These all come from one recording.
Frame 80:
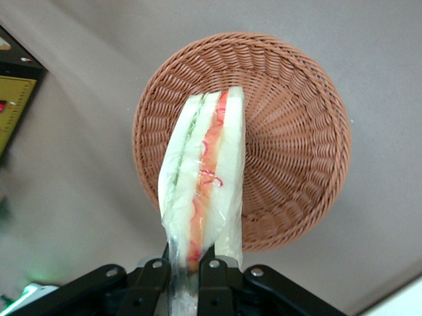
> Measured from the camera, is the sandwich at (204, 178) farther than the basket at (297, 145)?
no
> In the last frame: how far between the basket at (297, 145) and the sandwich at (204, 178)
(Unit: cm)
23.6 cm
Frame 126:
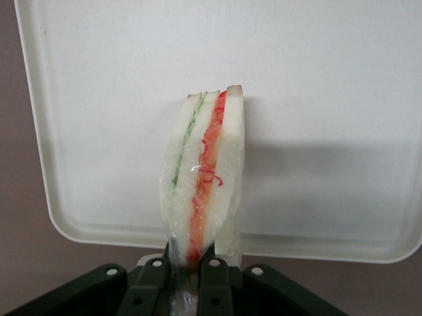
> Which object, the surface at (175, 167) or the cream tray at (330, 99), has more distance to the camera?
the cream tray at (330, 99)
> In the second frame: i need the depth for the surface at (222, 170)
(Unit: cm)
14.4 cm
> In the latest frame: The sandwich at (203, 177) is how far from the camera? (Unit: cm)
14.1 cm
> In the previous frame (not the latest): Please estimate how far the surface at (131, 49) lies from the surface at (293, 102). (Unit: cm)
26.9 cm
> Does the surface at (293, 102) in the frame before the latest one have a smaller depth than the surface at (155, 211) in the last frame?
no
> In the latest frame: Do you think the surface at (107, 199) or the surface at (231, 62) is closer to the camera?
the surface at (231, 62)
